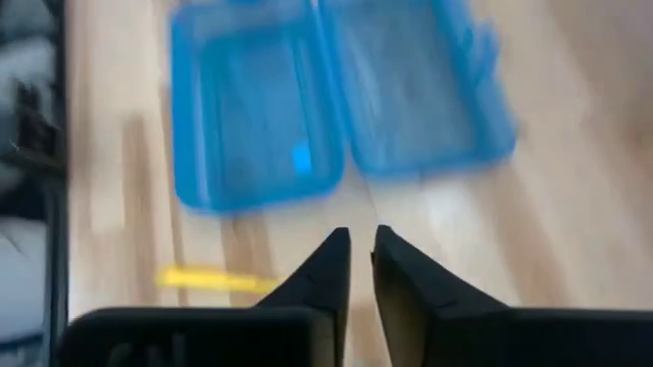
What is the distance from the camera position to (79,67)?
1.235 ft

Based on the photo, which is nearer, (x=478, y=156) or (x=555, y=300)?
(x=555, y=300)

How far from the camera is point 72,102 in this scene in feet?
1.18

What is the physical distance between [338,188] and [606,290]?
0.22 m

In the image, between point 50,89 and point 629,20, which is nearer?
point 629,20

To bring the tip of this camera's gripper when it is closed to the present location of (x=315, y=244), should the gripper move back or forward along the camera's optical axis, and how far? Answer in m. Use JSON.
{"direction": "forward", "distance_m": 0.174}

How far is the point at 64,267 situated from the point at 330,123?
279mm

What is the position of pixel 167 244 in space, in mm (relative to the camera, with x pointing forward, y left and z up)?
(297, 144, -54)

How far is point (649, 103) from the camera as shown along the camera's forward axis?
0.29 meters

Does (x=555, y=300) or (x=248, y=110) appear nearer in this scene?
(x=555, y=300)

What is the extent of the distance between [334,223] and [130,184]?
0.672ft

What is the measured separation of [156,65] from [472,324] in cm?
41.4

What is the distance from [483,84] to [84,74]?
1.412ft

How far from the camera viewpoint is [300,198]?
28.7cm

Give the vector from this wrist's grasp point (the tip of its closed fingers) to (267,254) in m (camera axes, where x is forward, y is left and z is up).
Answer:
(0.175, 0.062, -0.042)

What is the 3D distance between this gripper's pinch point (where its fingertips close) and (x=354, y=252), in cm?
17.3

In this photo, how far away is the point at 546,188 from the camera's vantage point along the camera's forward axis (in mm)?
278

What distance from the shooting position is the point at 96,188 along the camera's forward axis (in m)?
0.32

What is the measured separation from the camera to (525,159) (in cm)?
28.8

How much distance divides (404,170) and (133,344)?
0.28 meters

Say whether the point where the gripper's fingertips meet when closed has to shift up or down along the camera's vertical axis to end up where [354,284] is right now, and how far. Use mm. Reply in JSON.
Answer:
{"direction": "down", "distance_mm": 63}

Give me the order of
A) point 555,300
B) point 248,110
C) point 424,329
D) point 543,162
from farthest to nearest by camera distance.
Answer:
1. point 248,110
2. point 543,162
3. point 555,300
4. point 424,329

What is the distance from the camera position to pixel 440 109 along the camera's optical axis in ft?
1.02

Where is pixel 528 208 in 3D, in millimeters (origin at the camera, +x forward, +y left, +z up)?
(274, -169, -20)

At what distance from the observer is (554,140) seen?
0.29m

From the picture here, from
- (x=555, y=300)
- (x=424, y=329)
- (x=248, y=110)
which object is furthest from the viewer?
(x=248, y=110)

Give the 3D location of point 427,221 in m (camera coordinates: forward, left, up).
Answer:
(0.280, -0.085, -0.031)
